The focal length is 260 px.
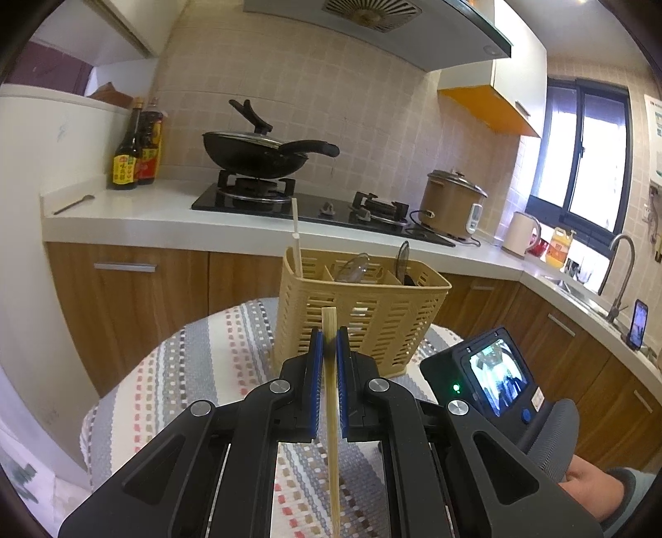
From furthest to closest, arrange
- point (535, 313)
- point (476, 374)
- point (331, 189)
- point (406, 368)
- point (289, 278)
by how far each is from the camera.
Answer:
point (331, 189) > point (535, 313) > point (406, 368) > point (289, 278) > point (476, 374)

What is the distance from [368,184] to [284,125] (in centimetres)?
45.0

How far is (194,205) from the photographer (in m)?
0.443

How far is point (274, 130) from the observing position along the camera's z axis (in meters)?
0.853

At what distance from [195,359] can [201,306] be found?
216 mm

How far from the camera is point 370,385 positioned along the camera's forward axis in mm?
75

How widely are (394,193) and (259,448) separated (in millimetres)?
1216

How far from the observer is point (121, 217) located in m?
0.325

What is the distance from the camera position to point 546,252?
112.0 centimetres

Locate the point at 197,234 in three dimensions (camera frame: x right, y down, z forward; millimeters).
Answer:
(-226, -68, 386)

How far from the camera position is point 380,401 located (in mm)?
69

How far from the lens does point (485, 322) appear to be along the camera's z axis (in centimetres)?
87.8

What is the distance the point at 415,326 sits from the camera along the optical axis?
0.938 ft

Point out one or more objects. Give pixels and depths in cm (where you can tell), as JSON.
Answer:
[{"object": "bamboo chopstick", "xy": [331, 414]}, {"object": "tan slotted plastic caddy", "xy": [364, 315], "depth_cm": 24.7}]

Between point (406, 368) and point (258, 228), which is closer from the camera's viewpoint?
point (406, 368)

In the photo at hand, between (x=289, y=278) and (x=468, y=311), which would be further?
(x=468, y=311)

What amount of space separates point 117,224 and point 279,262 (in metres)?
0.317

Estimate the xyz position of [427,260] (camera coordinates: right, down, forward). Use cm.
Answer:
(23.3, -3.4, 58.3)
